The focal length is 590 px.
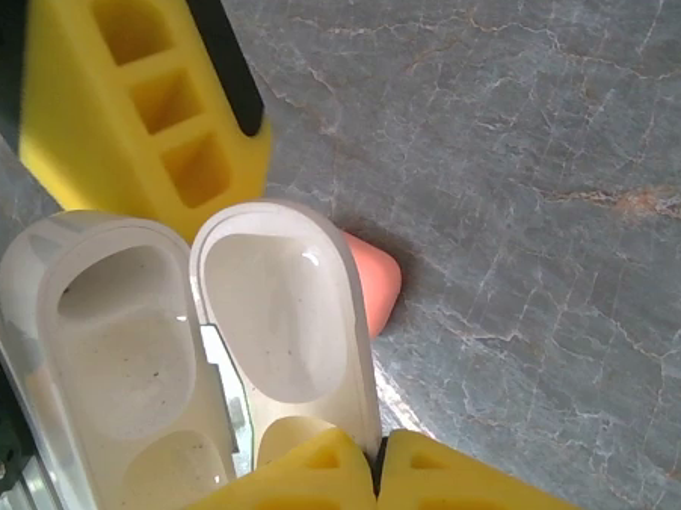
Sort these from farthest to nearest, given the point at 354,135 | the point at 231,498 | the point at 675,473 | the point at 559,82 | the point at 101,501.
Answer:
1. the point at 354,135
2. the point at 559,82
3. the point at 675,473
4. the point at 101,501
5. the point at 231,498

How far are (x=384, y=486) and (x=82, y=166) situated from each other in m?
0.073

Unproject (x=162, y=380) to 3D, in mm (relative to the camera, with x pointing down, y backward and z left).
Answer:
(21, -100, 29)

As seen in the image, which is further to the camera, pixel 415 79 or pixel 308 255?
pixel 415 79

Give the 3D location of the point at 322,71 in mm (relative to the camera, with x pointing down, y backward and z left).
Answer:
(-98, -315, 9)

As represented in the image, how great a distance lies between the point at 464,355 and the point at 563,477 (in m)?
0.063

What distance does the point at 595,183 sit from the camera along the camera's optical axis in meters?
0.229

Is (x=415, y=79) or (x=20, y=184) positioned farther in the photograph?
(x=20, y=184)

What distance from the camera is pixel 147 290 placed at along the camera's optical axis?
9.4cm

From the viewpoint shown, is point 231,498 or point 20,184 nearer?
point 231,498

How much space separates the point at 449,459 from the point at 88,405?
0.055 meters

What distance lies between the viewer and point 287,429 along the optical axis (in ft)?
0.281

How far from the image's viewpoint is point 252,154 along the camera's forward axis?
0.102 metres

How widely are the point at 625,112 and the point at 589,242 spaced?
0.174 ft

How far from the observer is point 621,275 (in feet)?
0.728

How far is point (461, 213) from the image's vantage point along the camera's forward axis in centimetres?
26.4

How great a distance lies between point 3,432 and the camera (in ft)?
1.562

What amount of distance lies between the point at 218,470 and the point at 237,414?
0.023 metres

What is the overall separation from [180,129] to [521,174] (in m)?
0.185

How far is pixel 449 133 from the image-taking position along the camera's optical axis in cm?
26.9

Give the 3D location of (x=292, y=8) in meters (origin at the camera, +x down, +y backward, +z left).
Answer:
(-0.139, -0.331, 0.027)

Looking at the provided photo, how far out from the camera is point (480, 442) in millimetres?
253

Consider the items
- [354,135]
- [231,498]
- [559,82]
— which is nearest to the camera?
[231,498]
